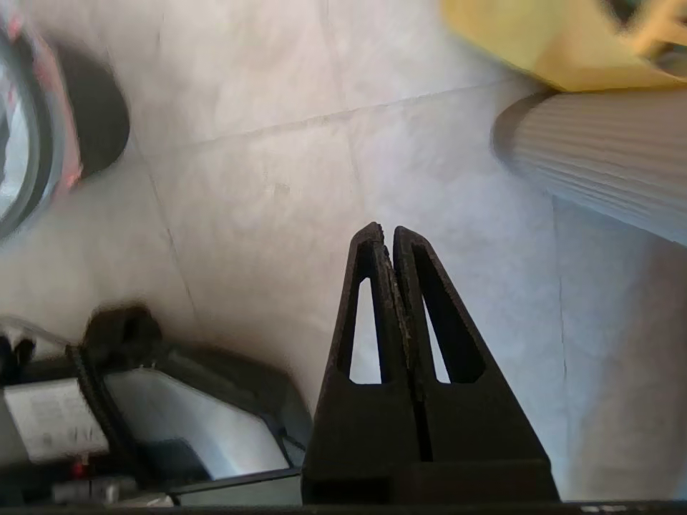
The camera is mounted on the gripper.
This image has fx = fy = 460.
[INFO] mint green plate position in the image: Can't see any mint green plate.
[INFO] deeper object, the spot at column 489, row 161 vs the spot at column 10, row 138: spot at column 489, row 161
[INFO] closest between the spot at column 286, row 56 and the yellow tote @ column 538, row 43: yellow tote @ column 538, row 43
